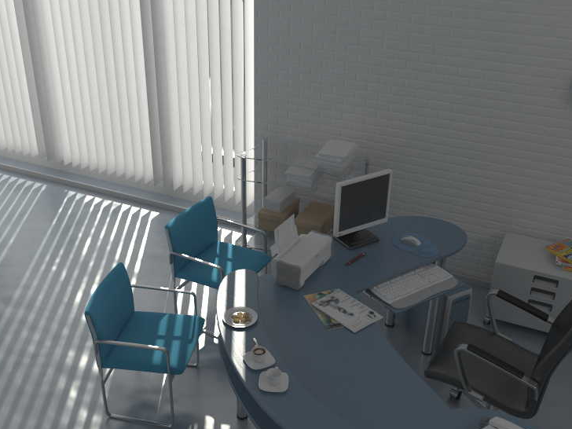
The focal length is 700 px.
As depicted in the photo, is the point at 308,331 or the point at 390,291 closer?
the point at 308,331

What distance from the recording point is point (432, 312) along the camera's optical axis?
421 cm

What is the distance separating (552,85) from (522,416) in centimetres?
202

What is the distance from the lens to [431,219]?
170 inches

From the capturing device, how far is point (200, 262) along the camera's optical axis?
167 inches

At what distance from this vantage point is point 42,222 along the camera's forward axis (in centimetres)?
574

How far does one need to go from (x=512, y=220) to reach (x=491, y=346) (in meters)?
1.29

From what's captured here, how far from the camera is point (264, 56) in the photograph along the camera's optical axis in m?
5.02

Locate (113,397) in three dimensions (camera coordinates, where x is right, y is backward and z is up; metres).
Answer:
(-0.99, -3.94, -1.05)

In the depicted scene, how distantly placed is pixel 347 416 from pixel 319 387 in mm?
197

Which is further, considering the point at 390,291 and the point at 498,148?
the point at 498,148

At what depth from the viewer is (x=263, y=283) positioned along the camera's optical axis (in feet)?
12.0

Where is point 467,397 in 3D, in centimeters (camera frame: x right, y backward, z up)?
(103, -405, -105)

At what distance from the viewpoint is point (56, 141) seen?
6.35 m

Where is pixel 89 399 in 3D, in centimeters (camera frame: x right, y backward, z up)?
(-112, -392, -106)

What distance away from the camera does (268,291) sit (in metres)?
3.59

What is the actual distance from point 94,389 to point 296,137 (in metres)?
2.32

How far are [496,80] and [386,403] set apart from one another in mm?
2396

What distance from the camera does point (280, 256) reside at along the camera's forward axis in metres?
3.67

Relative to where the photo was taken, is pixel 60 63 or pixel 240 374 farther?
pixel 60 63

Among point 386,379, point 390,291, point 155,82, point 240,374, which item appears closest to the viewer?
point 240,374

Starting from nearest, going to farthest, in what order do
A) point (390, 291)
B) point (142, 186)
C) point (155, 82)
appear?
1. point (390, 291)
2. point (155, 82)
3. point (142, 186)

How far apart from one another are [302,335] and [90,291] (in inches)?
85.3
